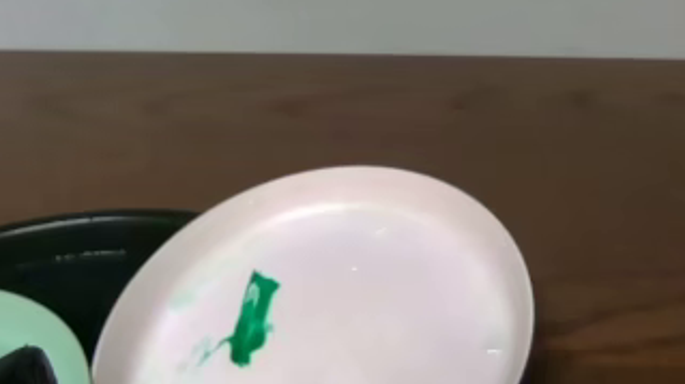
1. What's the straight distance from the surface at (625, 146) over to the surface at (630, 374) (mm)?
197 mm.
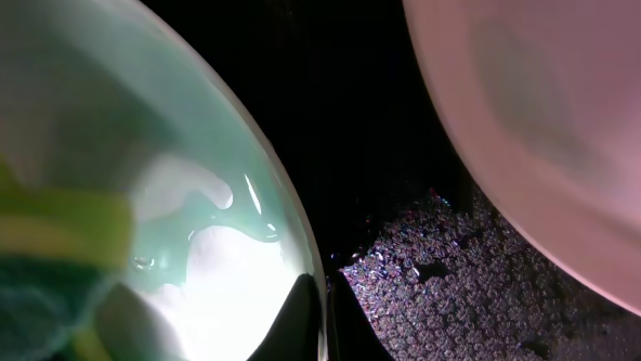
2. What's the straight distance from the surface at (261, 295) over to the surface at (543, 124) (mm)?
87 mm.
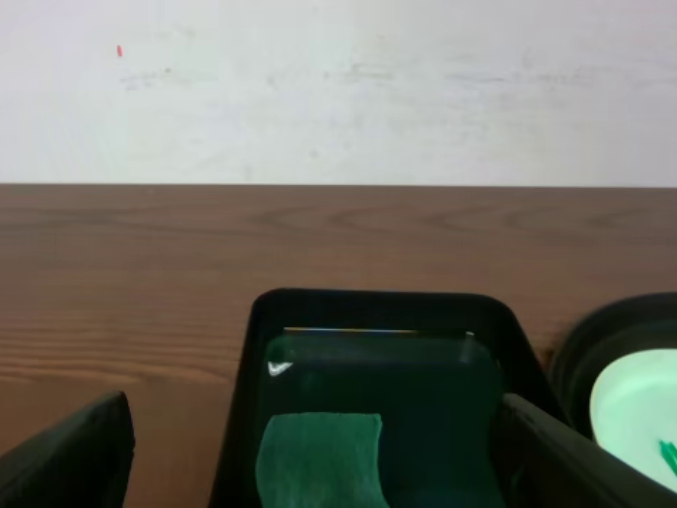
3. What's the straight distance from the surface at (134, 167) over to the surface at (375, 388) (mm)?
444 mm.
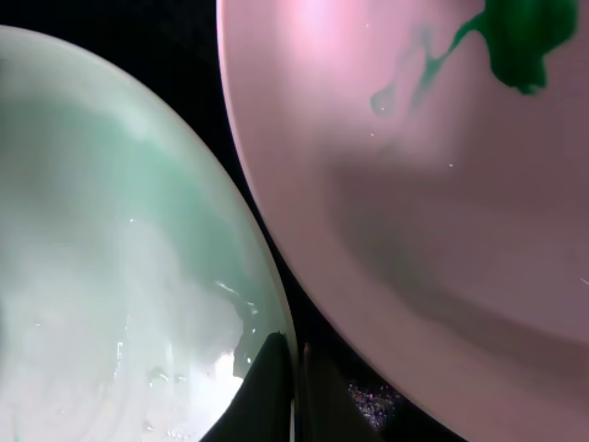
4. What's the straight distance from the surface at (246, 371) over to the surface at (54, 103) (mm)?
87 mm.
